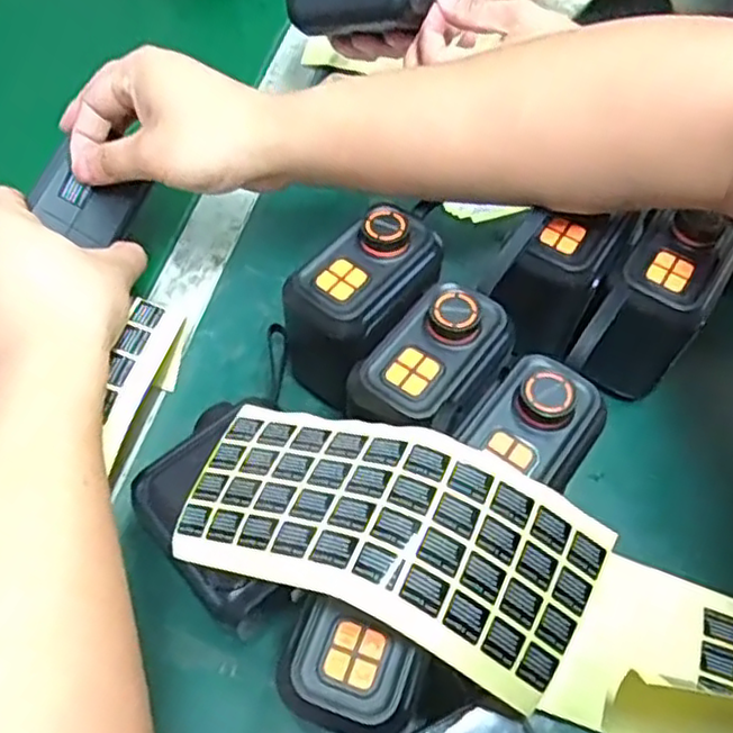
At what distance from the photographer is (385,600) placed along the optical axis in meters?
0.274

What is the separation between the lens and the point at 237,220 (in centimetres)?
51.1

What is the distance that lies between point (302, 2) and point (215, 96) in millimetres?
168

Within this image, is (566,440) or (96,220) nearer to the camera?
(566,440)

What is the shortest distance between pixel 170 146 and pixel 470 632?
0.271 m

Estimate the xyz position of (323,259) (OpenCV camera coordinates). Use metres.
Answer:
(-0.023, -0.057, 0.385)

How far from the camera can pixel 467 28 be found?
1.550 feet

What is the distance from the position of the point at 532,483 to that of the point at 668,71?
185mm

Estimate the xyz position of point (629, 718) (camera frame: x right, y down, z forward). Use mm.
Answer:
(124, 167, 344)

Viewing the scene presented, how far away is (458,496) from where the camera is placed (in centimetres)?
30.3

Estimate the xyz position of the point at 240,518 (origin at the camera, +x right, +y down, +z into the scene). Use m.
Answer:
(-0.056, 0.067, 0.320)

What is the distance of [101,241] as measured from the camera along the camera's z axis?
415 millimetres

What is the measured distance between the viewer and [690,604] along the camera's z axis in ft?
1.218

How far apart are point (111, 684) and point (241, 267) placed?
1.039 feet

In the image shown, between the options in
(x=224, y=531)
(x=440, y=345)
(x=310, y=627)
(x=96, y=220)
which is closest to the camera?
(x=310, y=627)

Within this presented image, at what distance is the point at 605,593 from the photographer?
377 millimetres

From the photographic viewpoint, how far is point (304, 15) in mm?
495

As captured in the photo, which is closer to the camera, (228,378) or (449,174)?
(449,174)

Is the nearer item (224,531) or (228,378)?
(224,531)

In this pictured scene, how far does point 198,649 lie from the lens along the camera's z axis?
0.360 meters

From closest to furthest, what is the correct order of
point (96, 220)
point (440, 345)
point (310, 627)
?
point (310, 627) → point (440, 345) → point (96, 220)

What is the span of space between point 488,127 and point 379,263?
87 mm

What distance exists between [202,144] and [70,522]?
0.201 metres
